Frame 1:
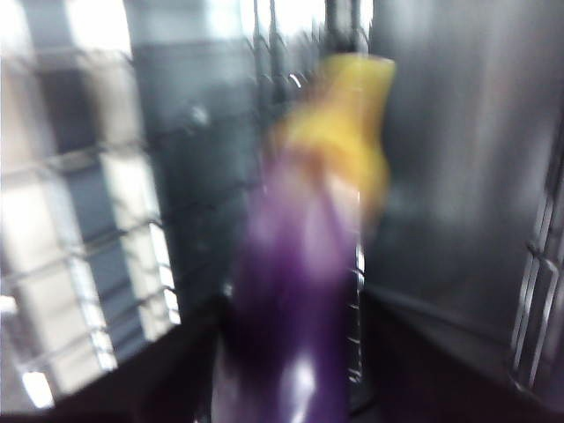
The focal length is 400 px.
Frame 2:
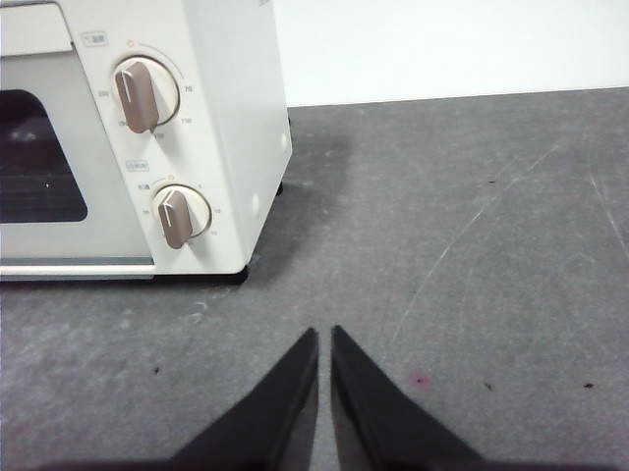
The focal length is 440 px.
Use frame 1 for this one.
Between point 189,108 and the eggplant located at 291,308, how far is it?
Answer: That's roughly 13.4 centimetres.
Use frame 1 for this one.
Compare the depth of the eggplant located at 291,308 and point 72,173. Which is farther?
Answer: Point 72,173.
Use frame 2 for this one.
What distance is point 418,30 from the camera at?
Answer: The camera is 63.3 centimetres from point 418,30.
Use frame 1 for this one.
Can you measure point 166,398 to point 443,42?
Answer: Best guess: 21.5 centimetres.
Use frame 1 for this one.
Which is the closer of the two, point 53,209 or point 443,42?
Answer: Point 53,209, it seems.
